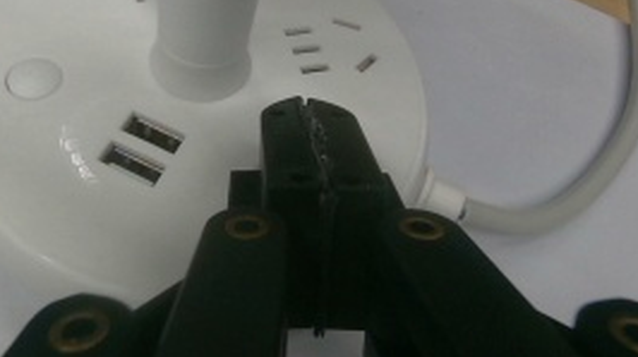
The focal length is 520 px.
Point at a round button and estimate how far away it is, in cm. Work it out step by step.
Location: (29, 80)
Endpoints: (9, 85), (60, 72)
Size in pixels = sqrt((60 - 9)^2 + (85 - 72)^2) = 53 px
True size: about 1.1 cm
Distance = focal length * true size / size in pixels = 520 * 1.1 / 53 = 10.8 cm
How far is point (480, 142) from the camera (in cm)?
16.4
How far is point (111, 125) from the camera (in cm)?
11.2
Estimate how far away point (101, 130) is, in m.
0.11
